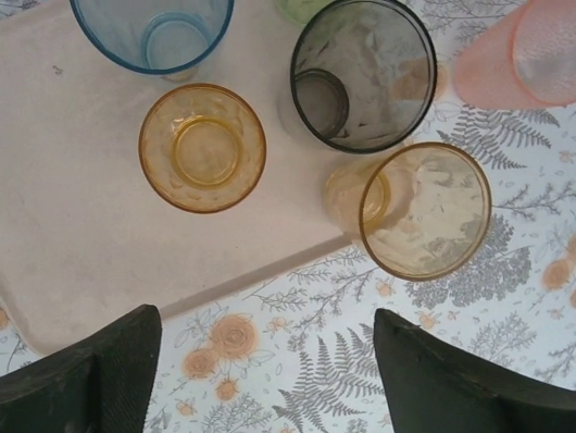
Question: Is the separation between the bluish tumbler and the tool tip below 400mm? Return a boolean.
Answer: true

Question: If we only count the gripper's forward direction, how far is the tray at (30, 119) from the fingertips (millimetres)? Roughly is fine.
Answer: approximately 230mm

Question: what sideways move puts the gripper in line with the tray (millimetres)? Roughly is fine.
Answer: left 195mm

